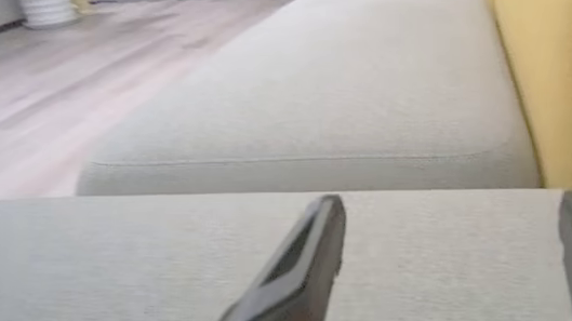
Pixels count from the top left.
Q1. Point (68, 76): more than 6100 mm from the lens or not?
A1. Nope

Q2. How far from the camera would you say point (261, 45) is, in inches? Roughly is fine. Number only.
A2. 39

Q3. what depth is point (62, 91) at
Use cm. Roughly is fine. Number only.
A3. 231

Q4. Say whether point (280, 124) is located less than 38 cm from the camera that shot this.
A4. Nope

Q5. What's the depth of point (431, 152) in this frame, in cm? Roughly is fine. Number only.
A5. 59

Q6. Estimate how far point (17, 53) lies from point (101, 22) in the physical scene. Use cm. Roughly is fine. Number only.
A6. 70

